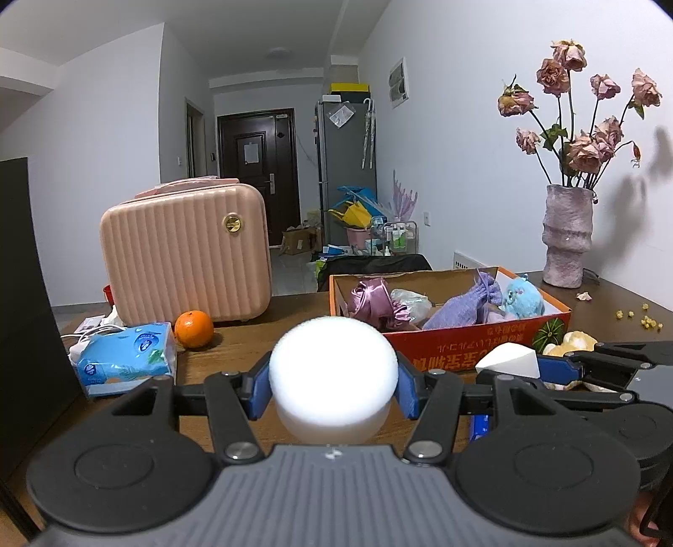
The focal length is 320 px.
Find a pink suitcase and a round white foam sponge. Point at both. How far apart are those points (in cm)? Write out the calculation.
Pink suitcase: at (185, 245), depth: about 47.2 cm
Round white foam sponge: at (332, 369), depth: about 12.0 cm
Difference in the image plane: about 26.0 cm
Depth difference = 47.2 - 12.0 = 35.2 cm
Distance = sqrt(difference in the image plane^2 + depth difference^2) = sqrt(26.0^2 + 35.2^2) = 43.8 cm
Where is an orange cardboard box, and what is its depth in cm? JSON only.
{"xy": [454, 350], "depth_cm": 34.7}
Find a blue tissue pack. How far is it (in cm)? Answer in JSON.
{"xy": [115, 361], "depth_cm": 31.9}
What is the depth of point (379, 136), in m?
2.748
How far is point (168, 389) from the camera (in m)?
0.085
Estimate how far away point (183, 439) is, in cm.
5.9
